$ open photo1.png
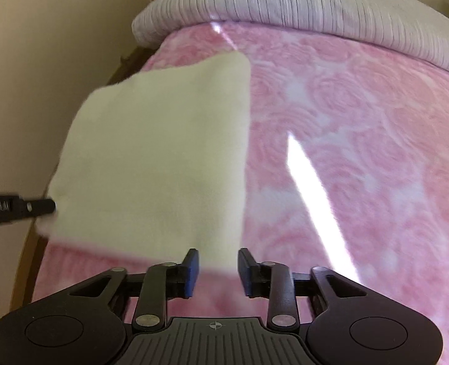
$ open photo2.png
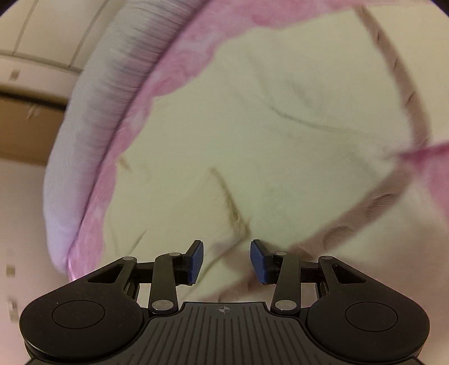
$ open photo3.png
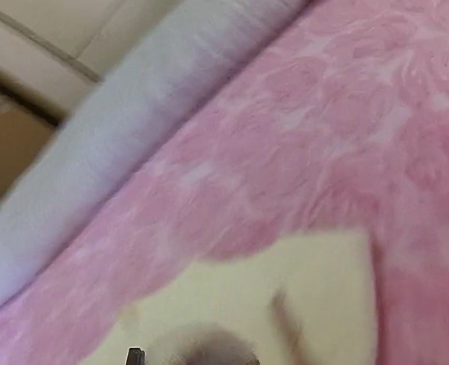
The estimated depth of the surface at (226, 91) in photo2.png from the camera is 21.3 centimeters.
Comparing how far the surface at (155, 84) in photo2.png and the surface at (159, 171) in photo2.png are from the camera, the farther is the surface at (155, 84) in photo2.png.
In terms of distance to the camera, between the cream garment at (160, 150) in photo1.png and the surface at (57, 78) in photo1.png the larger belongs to the surface at (57, 78) in photo1.png.
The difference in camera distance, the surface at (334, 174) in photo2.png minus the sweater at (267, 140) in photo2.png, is -4.4 centimeters.
